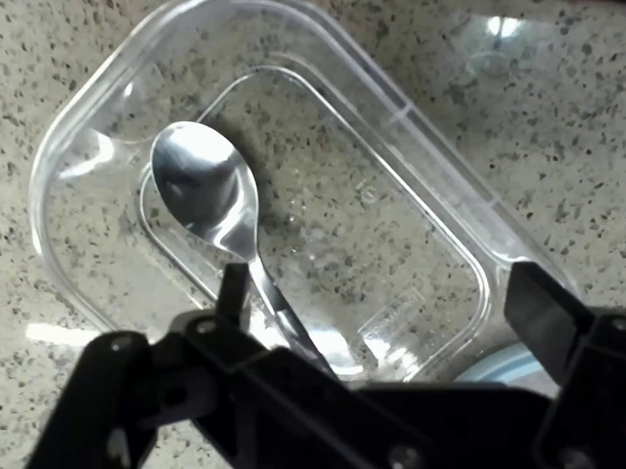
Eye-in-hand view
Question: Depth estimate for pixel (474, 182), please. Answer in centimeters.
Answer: Its depth is about 21.2 cm.

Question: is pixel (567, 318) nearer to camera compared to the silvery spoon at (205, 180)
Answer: yep

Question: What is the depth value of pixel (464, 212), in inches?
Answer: Approximately 8.4 in.

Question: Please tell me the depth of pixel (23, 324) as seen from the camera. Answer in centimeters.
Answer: Maybe 22.2 cm.

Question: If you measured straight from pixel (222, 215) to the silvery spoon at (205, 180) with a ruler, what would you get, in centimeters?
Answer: It's about 1.7 cm.

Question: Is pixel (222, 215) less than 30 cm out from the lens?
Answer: yep

